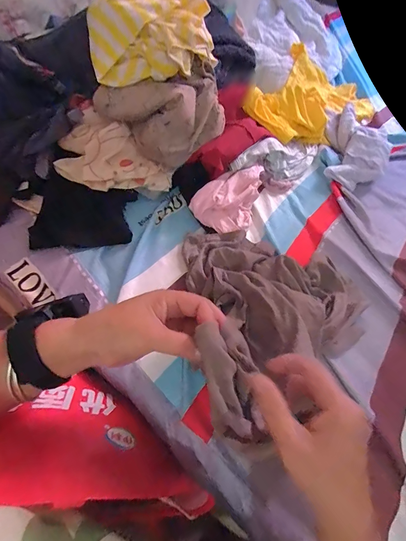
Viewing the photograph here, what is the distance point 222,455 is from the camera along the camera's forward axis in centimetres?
34.2

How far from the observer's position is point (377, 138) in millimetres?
590

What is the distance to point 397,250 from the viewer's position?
501 millimetres

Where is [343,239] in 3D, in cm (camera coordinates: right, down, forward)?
(23.1, -5.1, 51.5)

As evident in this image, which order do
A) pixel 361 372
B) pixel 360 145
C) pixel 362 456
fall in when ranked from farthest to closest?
pixel 360 145, pixel 361 372, pixel 362 456

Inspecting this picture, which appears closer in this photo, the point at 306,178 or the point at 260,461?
the point at 260,461

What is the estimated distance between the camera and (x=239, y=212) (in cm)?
50.4

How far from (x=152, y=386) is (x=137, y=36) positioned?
48.5cm

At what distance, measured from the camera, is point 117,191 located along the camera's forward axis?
51.3cm

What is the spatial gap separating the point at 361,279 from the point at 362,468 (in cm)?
31.3

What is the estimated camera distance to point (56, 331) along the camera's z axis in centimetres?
26.9

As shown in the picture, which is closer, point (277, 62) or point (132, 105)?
point (132, 105)

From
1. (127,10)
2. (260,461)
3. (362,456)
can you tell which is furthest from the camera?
(127,10)

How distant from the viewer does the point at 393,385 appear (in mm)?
393

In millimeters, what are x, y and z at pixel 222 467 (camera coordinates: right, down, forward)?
(21, 211, 340)

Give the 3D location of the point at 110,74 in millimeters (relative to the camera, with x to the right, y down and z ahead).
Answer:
(-136, -288, 461)

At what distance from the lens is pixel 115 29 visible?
1.501 ft

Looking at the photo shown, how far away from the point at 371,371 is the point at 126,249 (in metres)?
0.378

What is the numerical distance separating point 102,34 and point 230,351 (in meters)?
0.486

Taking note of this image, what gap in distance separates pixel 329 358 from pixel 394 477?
132 millimetres

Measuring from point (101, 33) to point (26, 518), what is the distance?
1.867 ft

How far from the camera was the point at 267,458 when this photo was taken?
33.5 centimetres

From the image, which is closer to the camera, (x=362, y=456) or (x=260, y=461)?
(x=362, y=456)
